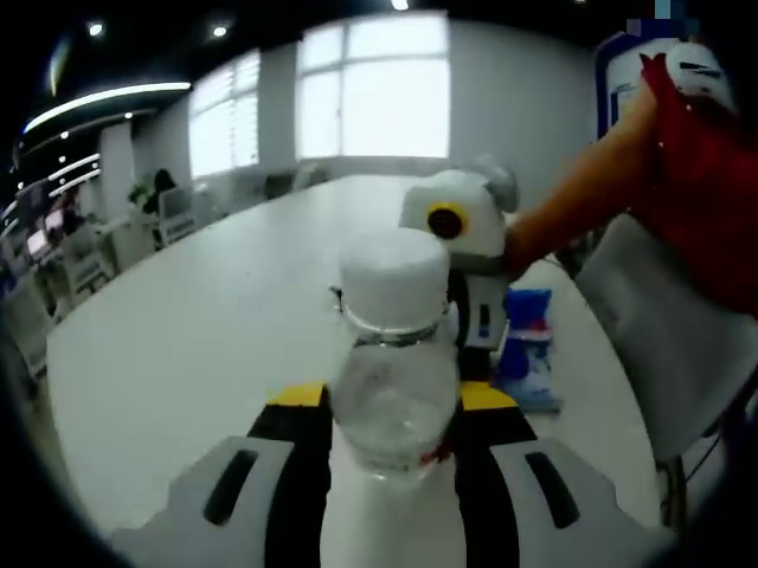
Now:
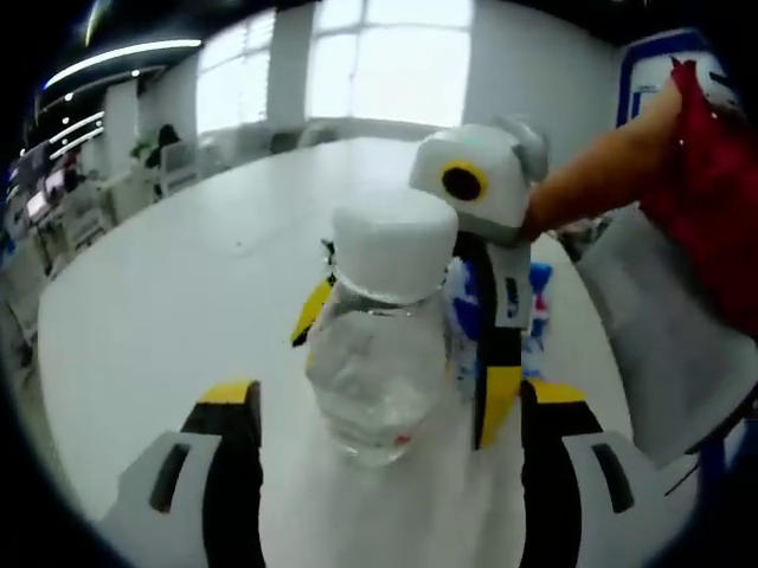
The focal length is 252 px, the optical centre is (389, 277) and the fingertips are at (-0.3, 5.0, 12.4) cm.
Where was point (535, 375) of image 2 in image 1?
[544, 394]
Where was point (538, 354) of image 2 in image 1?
[545, 373]
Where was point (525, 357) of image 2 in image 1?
[533, 378]
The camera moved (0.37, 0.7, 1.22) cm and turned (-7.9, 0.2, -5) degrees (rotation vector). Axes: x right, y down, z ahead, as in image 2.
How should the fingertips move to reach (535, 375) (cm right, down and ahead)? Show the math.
In image 1: (544, 394)
Lens distortion: too large to triangulate
Depth ~ 20.3 cm
Right of the camera ~ 14.4 cm
Down from the camera ~ 9.7 cm
Offset = (right, down, depth) - fingertips = (14.4, 9.7, 20.3) - (-0.3, 5.0, 12.4) = (14.7, 4.7, 7.9) cm
Between the fingers? no
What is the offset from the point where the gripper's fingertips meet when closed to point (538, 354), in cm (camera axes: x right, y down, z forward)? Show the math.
In image 1: (545, 373)
Lens distortion: too large to triangulate
Depth ~ 22.8 cm
Right of the camera ~ 16.1 cm
Down from the camera ~ 8.3 cm
Offset = (right, down, depth) - fingertips = (16.1, 8.3, 22.8) - (-0.3, 5.0, 12.4) = (16.4, 3.3, 10.4) cm
Between the fingers? no
